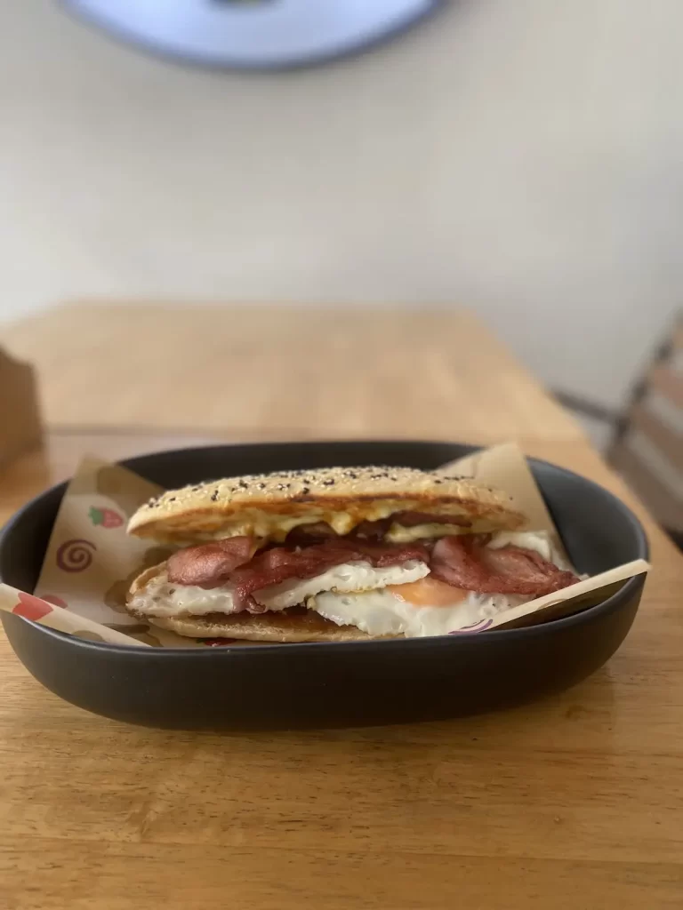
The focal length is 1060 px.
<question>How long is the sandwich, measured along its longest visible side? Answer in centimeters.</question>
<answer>17.4 centimeters</answer>
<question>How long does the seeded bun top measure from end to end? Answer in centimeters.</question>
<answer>15.6 centimeters</answer>
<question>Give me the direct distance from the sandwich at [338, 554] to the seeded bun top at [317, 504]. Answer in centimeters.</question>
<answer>2.4 centimeters</answer>
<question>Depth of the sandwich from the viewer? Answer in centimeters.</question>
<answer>44.0 centimeters</answer>
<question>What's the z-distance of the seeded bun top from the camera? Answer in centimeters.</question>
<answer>43.3 centimeters</answer>
